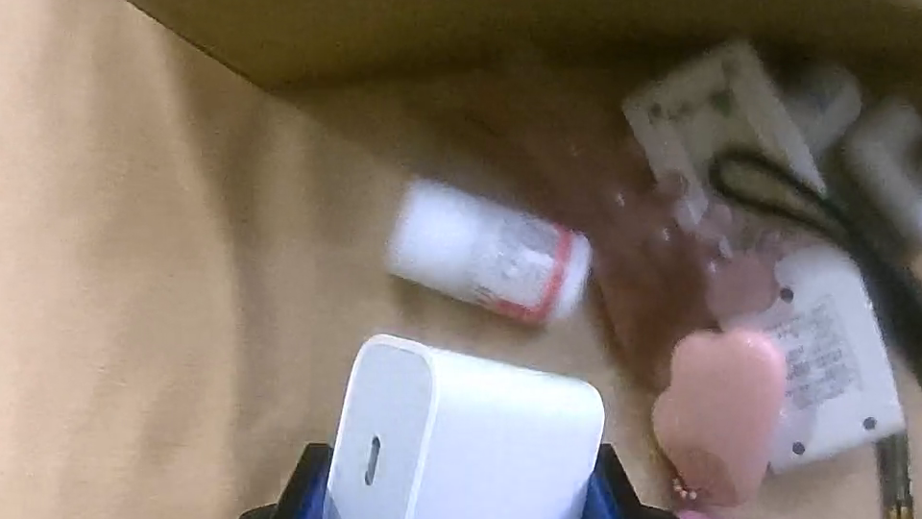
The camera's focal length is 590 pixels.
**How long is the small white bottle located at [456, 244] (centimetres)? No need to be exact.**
4 cm.

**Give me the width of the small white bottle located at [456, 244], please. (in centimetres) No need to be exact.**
2 cm.

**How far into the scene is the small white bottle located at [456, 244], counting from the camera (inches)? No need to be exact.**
5 in.

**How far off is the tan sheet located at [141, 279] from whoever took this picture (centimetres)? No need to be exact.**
15 cm.

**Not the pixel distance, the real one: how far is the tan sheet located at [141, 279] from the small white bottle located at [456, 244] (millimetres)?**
89 mm.

